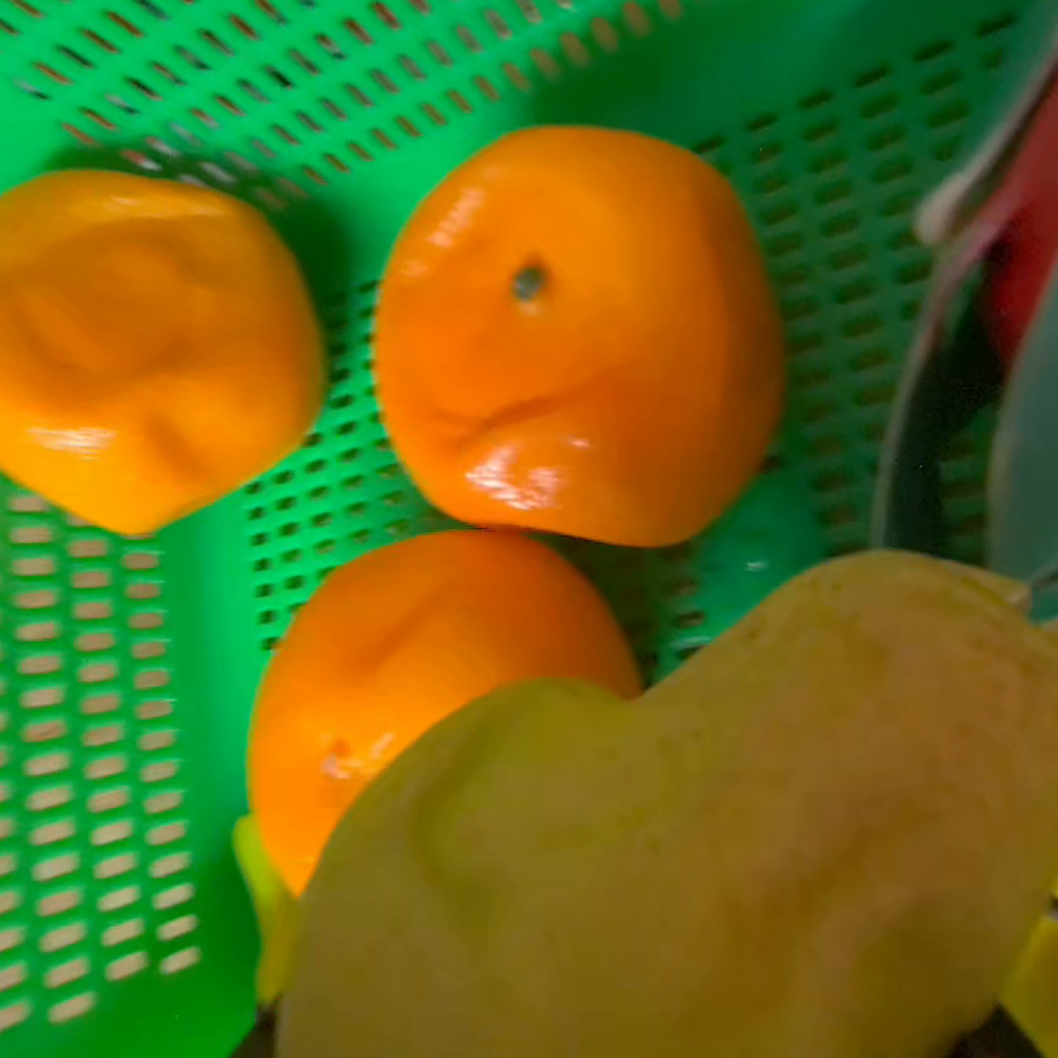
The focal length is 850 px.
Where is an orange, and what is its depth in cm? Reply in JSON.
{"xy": [578, 349], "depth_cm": 13.8}
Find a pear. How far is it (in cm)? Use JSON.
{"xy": [672, 922], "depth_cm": 6.7}
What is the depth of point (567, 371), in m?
0.139
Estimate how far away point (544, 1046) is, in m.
0.063
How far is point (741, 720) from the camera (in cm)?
7.8
